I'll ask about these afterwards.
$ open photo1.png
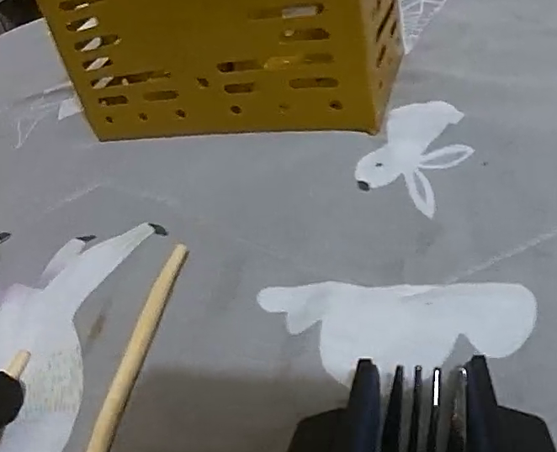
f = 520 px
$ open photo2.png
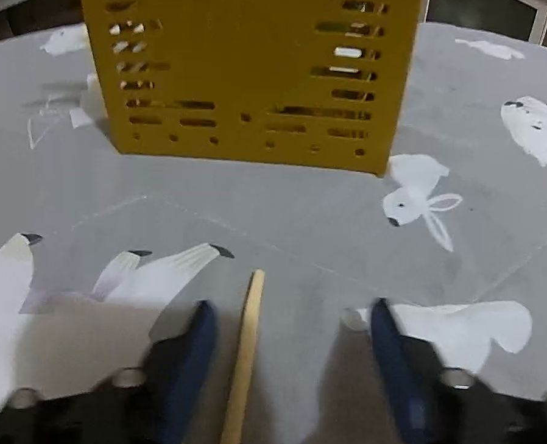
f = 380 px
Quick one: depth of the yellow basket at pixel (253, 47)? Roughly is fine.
15 centimetres

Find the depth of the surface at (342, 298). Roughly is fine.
14 centimetres

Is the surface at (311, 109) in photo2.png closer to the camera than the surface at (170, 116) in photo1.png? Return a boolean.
true

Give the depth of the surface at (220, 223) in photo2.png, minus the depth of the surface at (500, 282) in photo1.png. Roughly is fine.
3 centimetres

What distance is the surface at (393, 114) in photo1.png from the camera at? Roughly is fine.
21 centimetres

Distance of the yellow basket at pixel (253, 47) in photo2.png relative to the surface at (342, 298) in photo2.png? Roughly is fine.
11 centimetres

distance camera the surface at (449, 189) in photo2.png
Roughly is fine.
18 centimetres

